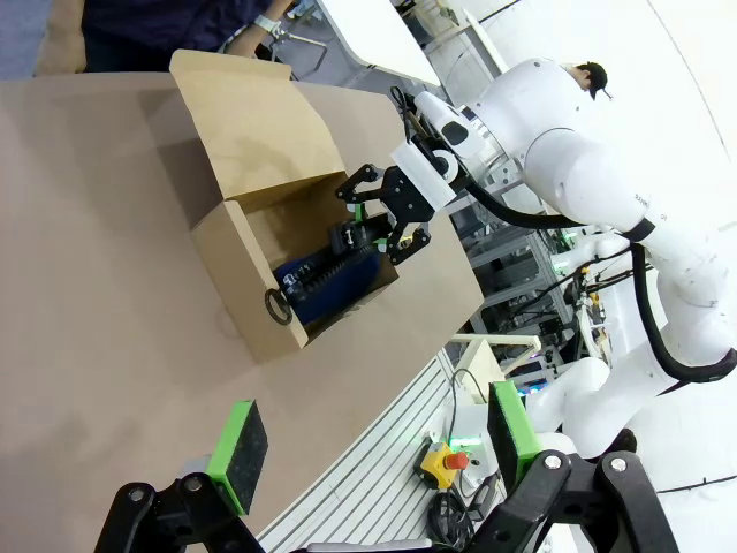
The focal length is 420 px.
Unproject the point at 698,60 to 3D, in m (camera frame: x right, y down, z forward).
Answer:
(2.942, -1.986, 2.504)

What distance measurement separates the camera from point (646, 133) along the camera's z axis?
3032mm

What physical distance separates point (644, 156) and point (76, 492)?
13.676ft

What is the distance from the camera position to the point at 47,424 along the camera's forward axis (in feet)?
0.92

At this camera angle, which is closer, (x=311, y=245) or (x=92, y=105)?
(x=92, y=105)

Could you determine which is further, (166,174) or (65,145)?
(166,174)

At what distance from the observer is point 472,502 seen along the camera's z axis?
925 mm

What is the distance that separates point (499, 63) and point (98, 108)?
3.26 m

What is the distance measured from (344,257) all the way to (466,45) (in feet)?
12.14

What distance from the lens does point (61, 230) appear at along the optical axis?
0.34 metres

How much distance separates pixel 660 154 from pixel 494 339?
9.850 feet

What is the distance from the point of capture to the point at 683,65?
261.4cm

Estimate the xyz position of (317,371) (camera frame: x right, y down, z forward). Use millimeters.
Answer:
(-71, 121, 560)

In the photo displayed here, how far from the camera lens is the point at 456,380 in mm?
1083

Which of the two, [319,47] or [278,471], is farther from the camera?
[319,47]

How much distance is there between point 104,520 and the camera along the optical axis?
28.5 cm

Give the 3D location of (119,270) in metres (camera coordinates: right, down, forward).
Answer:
(-0.264, -0.013, 0.387)

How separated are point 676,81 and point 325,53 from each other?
3066 millimetres

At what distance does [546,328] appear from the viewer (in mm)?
2507

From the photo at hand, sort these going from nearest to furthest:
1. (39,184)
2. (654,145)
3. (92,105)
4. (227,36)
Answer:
(39,184) → (92,105) → (227,36) → (654,145)

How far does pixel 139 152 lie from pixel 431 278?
2.010 ft

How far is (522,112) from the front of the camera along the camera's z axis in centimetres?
42.9

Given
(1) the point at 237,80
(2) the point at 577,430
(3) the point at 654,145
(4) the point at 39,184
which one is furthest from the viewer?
(3) the point at 654,145
